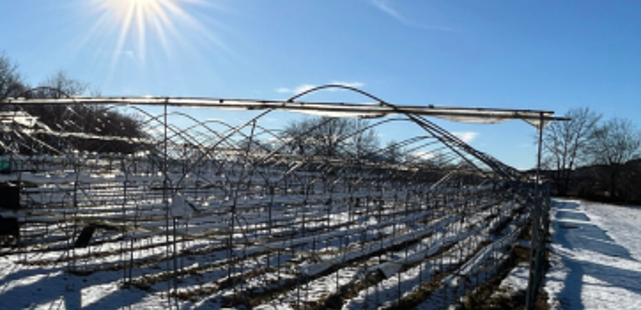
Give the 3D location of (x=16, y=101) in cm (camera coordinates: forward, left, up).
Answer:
(888, 506, 85)

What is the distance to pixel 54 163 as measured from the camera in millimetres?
13075

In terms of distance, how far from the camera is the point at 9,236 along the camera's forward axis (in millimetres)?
12276

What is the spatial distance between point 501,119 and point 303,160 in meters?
4.19

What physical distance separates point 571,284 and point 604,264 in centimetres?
423

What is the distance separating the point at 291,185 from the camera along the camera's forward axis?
42.9 feet

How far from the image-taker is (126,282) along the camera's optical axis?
30.0ft

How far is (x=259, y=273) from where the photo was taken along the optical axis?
10404 millimetres

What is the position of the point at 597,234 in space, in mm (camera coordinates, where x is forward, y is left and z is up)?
(24950, -11383, -3569)

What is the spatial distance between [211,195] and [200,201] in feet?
5.24

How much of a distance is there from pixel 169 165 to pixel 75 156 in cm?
229

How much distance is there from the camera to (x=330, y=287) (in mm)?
10184

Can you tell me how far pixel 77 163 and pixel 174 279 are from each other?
3.83 meters

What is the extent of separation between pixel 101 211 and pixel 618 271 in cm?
1322

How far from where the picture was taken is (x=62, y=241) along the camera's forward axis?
12777 mm

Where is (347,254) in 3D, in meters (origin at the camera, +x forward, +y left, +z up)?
(10.07, -0.42, -1.84)

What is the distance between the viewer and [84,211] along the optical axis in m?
11.8

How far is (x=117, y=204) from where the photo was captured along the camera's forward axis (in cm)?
1259
